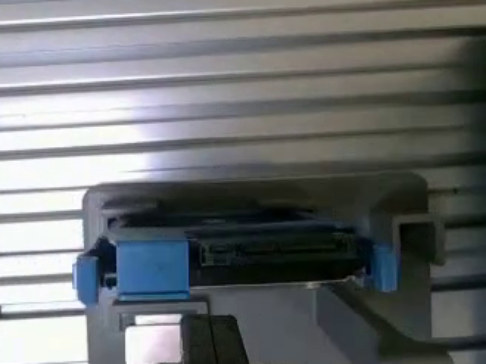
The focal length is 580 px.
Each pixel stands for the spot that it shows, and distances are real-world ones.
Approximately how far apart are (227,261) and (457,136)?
0.755 feet

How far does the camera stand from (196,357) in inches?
4.94

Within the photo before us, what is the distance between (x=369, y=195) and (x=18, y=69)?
23.4 cm

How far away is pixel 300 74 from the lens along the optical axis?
370 mm

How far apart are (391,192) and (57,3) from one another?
0.240 metres

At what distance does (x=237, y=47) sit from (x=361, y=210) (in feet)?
0.419

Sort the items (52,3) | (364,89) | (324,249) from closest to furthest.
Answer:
(324,249) < (52,3) < (364,89)

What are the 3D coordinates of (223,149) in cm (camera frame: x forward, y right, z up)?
(36.6, -1.3, 2.0)

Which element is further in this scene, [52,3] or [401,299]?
[401,299]

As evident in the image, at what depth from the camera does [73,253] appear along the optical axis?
14.06 inches

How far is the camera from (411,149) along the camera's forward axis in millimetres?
383

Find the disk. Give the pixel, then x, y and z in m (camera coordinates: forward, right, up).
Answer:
(225, 257), at (0.214, -0.007, -0.027)

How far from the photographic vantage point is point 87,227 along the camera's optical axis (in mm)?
348

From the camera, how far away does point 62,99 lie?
351 mm

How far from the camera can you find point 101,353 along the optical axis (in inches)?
14.00

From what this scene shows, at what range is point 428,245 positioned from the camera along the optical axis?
34.8 centimetres

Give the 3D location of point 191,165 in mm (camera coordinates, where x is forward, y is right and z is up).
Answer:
(364, -32, 10)

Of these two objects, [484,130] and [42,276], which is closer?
[42,276]
